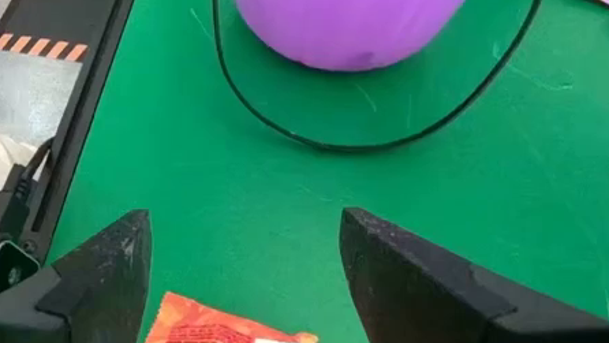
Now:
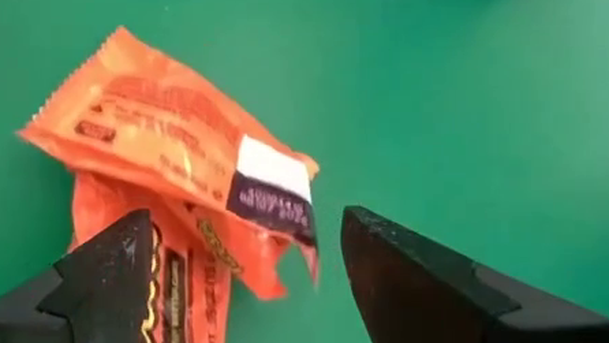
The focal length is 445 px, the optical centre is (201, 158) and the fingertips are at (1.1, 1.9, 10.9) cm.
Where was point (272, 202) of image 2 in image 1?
out of view
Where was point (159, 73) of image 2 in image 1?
[195, 316]
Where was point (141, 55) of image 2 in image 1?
[183, 307]
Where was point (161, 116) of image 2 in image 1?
out of view
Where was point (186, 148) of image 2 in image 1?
out of view
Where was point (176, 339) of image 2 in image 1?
out of view
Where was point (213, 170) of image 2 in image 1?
out of view
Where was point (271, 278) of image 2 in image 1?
out of view
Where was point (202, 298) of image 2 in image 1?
out of view
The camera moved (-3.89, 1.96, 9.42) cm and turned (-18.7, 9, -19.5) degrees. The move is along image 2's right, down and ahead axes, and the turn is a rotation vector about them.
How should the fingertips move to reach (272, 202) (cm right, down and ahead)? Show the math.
Same point in image 1: out of view, so can't triangulate
Depth by eye: about 11.7 cm
Right of the camera = (x - centre x) * depth / focal length = (272 - 201) * 11.7 / 445 = 1.9 cm
Down from the camera = (y - centre y) * depth / focal length = (202 - 158) * 11.7 / 445 = 1.2 cm
Offset = (right, down, depth) - fingertips = (1.9, 1.2, 11.7) - (1.1, 1.9, 10.9) = (0.8, -0.7, 0.8) cm
Would the fingertips close on that exact spot? maybe
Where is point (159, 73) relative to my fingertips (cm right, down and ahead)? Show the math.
Same point in image 1: (195, 316)
Lens distortion: small
With the camera's turn undone = (195, 316) rotated by (18.7, -9, 19.5) degrees = (101, 146)
Disparity in y = 146 - 73 = 73 px
Pixels from centre = 146 - 158 = -12 px
Depth = (focal length * move down - pixels from centre * move ahead) / disparity = (445 * 1.96 - (-12) * 9.42) / 73 = (872.2 - (-113.04)) / 73 = 985.24 / 73 = 13.5 cm
Right of the camera = (x - centre x) * depth / focal length = (159 - 201) * 13.5 / 445 = -1.3 cm
Down from the camera = (y - centre y) * depth / focal length = (73 - 158) * 13.5 / 445 = -2.6 cm
Offset = (right, down, depth) - fingertips = (-1.3, -2.6, 13.5) - (1.1, 1.9, 10.9) = (-2.4, -4.5, 2.6) cm
Would the fingertips close on that exact spot? no
